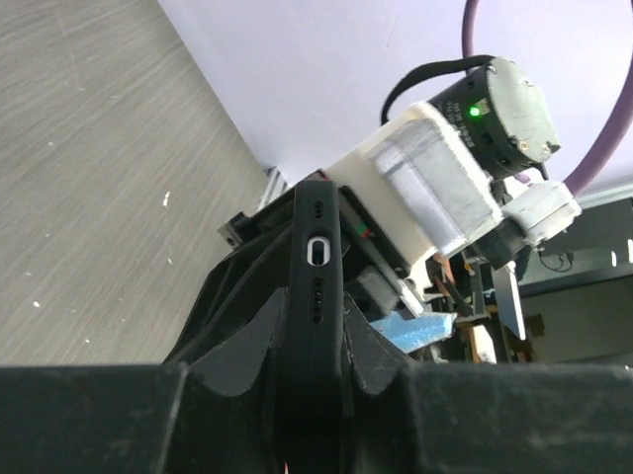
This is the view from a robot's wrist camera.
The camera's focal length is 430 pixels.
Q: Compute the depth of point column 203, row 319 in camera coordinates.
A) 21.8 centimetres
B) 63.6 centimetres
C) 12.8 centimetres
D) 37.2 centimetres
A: A)
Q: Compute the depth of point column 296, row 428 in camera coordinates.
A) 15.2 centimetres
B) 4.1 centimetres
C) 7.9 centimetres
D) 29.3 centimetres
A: C)
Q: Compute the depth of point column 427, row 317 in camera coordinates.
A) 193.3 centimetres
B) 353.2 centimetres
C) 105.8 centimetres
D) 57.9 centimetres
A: C)
